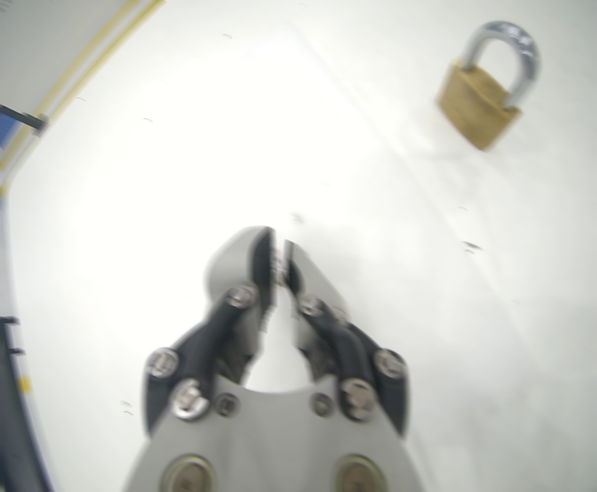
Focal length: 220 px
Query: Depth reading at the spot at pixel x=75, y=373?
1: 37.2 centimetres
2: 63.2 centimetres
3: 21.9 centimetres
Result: 3
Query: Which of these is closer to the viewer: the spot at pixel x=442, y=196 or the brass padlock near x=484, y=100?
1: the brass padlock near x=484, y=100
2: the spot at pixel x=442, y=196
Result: 1
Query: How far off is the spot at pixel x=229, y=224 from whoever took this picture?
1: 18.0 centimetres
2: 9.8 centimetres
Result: 1
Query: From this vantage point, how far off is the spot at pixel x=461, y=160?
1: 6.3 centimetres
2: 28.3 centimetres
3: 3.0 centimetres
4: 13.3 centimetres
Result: 4
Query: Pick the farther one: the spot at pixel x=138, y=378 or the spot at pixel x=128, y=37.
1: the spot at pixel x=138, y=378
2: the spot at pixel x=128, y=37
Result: 2
